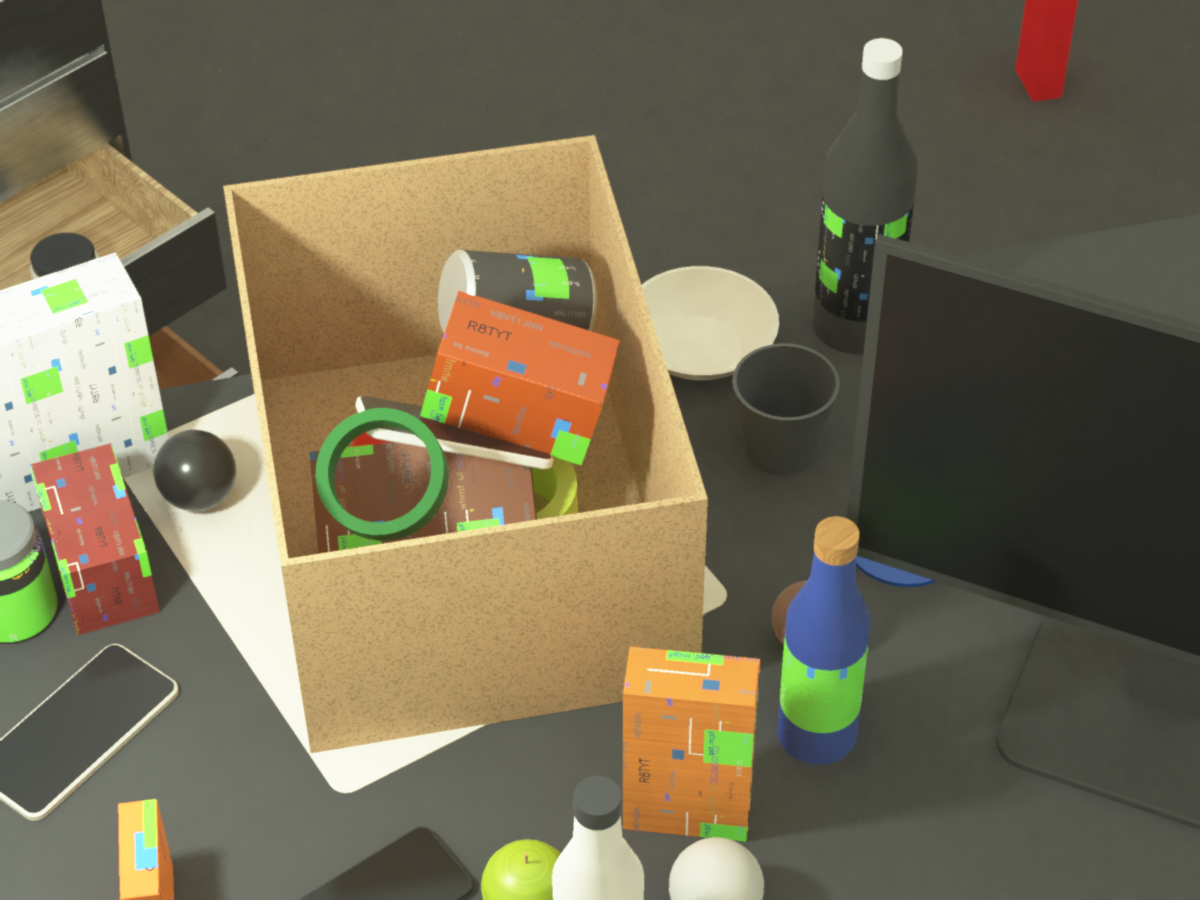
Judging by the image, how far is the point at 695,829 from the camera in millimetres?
1789

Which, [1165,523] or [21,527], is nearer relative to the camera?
[1165,523]

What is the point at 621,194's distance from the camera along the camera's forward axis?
3.54 meters

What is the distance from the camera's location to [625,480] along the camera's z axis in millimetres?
2026

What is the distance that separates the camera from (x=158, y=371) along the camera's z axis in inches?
129.56

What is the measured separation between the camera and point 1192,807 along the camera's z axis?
179.9 cm

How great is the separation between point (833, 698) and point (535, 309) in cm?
39.3

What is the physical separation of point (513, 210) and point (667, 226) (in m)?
1.49

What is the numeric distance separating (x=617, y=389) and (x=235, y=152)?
67.23 inches

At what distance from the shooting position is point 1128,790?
1.81 meters

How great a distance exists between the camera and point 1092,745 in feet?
6.03

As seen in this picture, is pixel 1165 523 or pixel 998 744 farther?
pixel 998 744

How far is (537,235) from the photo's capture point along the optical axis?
2.05 metres

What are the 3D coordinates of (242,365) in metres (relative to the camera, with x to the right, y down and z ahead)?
(-0.482, -0.114, 3.314)

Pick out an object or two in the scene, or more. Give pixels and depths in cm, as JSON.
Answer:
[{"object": "phone", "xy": [79, 729], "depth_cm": 185.4}, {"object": "ball", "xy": [194, 470], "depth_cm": 196.2}]

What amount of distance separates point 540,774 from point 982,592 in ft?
1.17

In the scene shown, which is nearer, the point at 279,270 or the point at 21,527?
the point at 21,527

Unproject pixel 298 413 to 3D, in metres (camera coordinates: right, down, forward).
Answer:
(-0.255, -0.031, 2.080)
